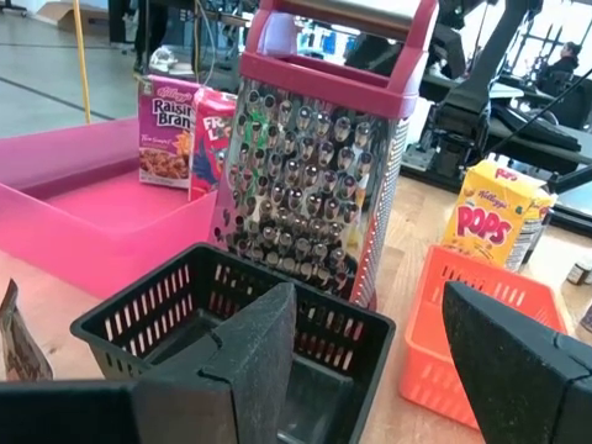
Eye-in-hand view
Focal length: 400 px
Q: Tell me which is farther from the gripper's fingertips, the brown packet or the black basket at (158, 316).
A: the black basket
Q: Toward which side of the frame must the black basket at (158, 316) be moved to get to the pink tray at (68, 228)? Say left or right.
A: left
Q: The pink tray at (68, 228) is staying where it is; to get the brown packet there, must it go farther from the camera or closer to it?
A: farther
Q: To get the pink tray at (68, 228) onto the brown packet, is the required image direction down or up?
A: down
